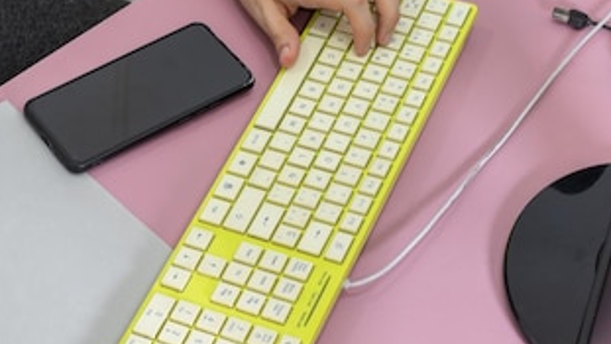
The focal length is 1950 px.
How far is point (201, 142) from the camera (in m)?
1.419
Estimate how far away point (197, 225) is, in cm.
135.0
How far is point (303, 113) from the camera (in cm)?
141.7
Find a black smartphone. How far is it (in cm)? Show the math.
Pixel: (136, 95)
Endpoints: (42, 136), (234, 56)
Span in the image = √((234 − 42)² + (136 − 56)²) = 208 px
Actual span ≈ 15.4 cm
Depth = focal length × actual span / span in the image = 1950 × 15.4 / 208 = 144.4 cm
